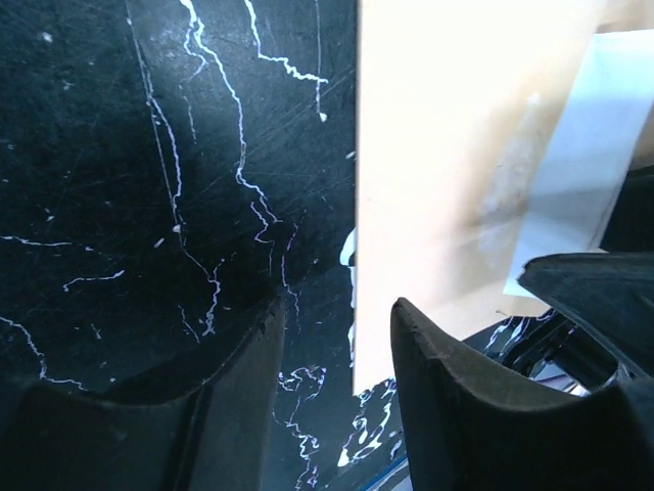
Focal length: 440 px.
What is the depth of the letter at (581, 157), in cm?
17.9
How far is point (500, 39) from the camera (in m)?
0.14
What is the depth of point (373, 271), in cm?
17.4
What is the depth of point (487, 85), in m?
0.15
